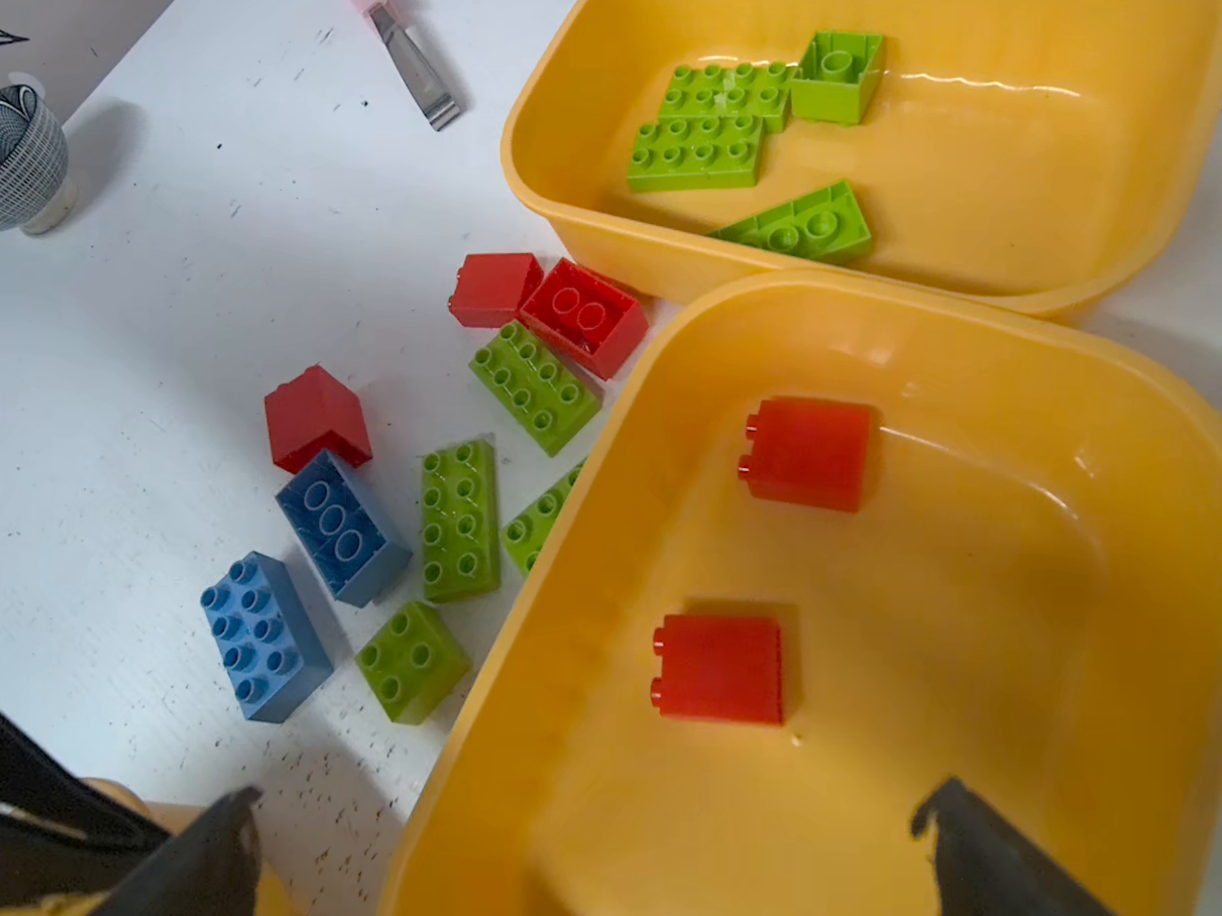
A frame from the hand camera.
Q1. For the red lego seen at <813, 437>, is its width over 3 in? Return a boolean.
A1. false

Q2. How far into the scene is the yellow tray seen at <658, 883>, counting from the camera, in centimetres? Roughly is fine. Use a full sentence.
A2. From the lens, the yellow tray seen at <658, 883> is about 22 cm away.

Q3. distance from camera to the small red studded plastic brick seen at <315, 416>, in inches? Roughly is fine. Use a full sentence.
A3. The camera sees the small red studded plastic brick seen at <315, 416> at a depth of 12 in.

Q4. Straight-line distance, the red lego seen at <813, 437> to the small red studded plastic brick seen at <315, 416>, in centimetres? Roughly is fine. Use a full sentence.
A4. The segment joining the red lego seen at <813, 437> and the small red studded plastic brick seen at <315, 416> has a length of 22 cm.

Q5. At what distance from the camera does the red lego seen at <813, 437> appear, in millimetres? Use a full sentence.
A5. In this image, the depth of the red lego seen at <813, 437> is roughly 246 mm.

